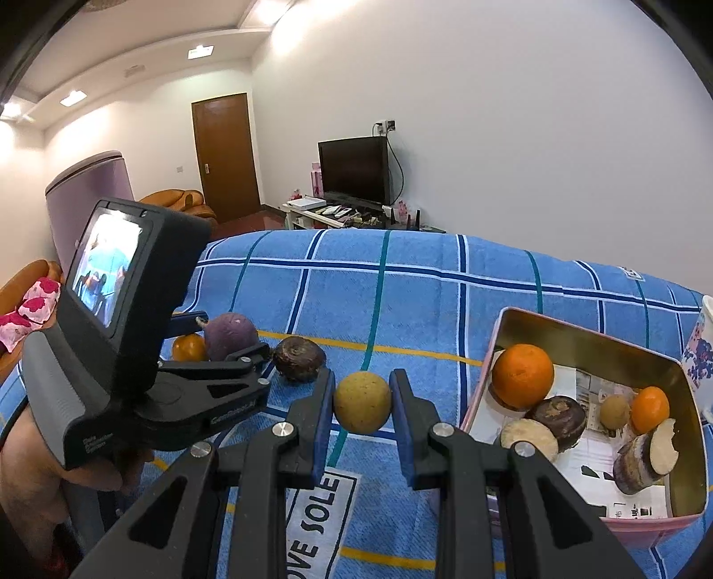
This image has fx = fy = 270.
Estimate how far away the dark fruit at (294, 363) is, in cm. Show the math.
Real size ~ 3.6 cm
Edge pixels: (285, 378), (310, 340)
Size in pixels = sqrt((310 - 285)**2 + (378 - 340)**2) = 45 px
Depth = focal length * real size / size in pixels = 270 * 3.6 / 45 = 21.6 cm
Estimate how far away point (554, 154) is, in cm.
79.1
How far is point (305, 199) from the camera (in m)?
2.225
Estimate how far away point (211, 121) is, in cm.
298.7
